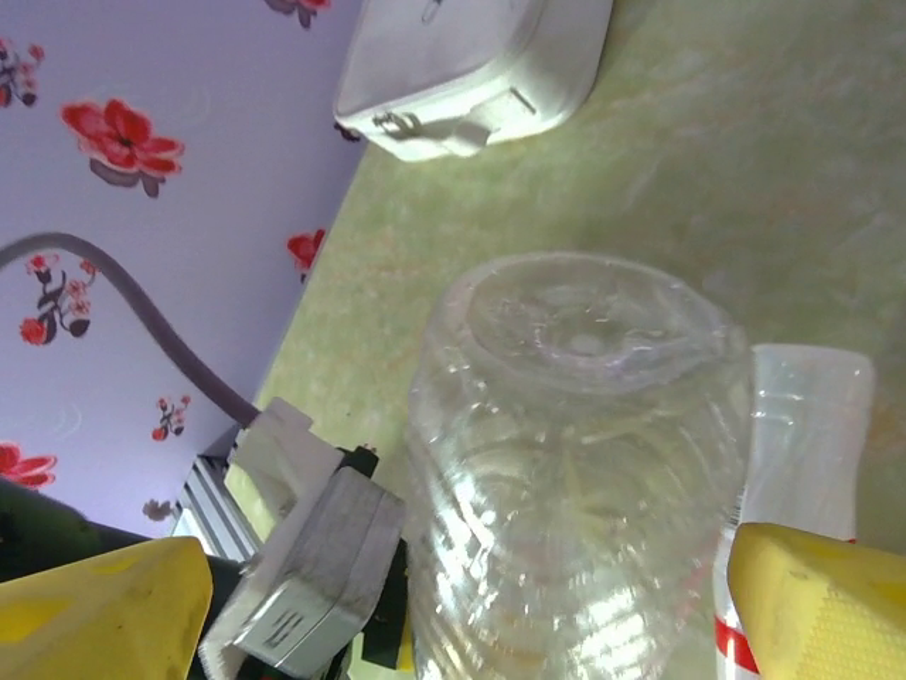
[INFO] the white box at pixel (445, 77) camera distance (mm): 440
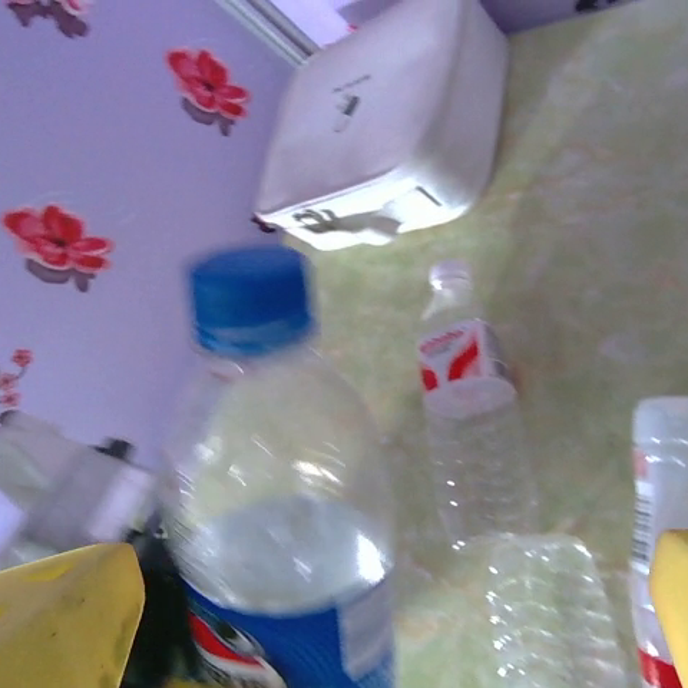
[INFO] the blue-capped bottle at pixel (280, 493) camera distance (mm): 146
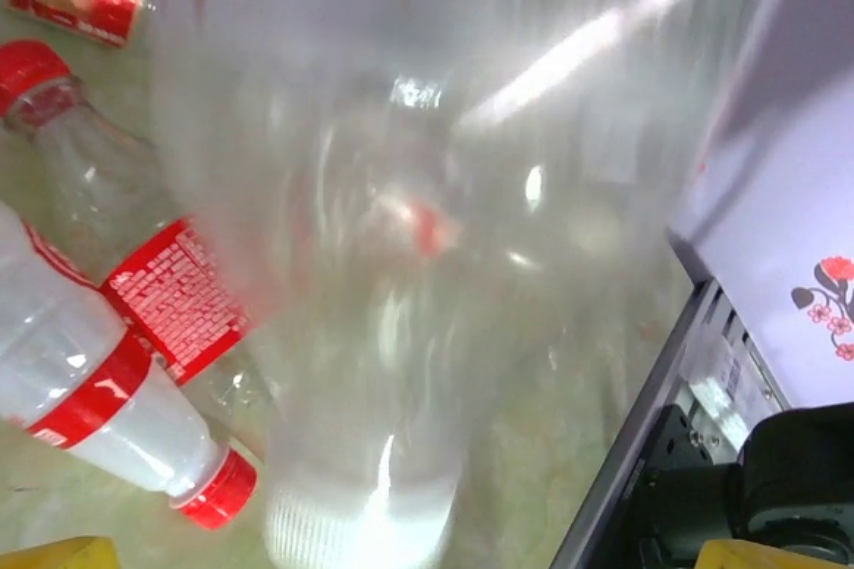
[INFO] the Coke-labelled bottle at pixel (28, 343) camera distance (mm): 171
